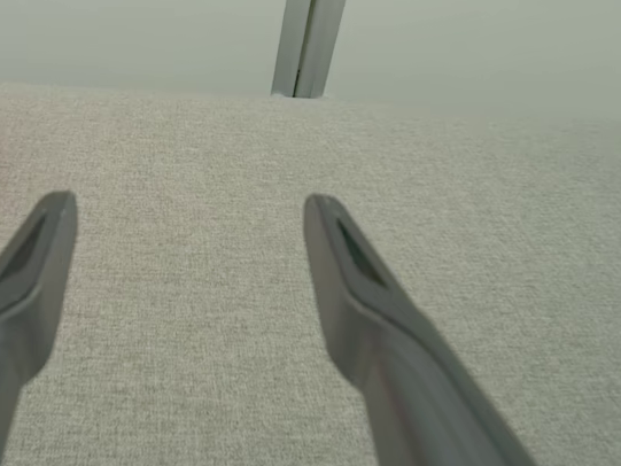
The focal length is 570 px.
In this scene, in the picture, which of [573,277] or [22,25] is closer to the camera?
[573,277]

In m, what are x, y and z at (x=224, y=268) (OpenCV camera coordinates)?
(-0.041, 0.017, 0.274)

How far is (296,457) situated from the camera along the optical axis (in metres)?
0.212

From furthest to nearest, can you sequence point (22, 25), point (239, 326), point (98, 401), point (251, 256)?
point (22, 25), point (251, 256), point (239, 326), point (98, 401)

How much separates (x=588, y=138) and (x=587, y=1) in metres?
0.410

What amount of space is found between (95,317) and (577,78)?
831mm

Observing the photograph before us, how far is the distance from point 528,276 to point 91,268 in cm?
22.0

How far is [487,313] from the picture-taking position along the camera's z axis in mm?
290

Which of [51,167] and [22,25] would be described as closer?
[51,167]

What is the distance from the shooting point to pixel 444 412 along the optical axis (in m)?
0.071

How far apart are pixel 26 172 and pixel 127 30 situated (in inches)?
17.65

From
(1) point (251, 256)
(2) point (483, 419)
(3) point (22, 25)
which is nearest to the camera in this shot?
(2) point (483, 419)

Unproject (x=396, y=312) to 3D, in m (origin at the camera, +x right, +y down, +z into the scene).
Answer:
(0.011, 0.011, 0.083)

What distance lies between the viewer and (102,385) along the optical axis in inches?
8.32

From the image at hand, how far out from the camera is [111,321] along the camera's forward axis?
234 mm

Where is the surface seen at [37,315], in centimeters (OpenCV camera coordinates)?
(-3.8, 1.2, 7.5)

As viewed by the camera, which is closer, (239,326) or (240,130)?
(239,326)

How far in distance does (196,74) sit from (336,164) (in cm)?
43.8

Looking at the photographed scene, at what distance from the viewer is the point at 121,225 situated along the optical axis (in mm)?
282

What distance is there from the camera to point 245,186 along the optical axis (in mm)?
333

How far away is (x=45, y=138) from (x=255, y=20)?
447 mm

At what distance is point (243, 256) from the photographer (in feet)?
0.932

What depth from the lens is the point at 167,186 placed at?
0.317 m
